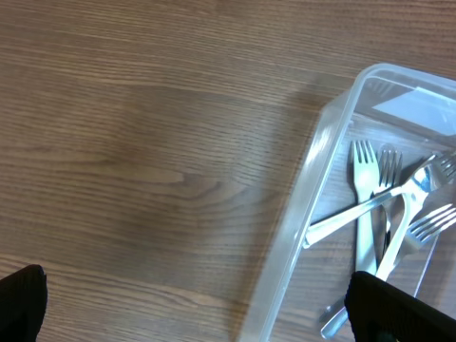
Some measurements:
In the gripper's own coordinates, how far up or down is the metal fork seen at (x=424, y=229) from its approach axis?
down by 0.125 m
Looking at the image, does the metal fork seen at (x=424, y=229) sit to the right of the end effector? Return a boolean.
true
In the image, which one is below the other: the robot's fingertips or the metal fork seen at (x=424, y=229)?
the robot's fingertips
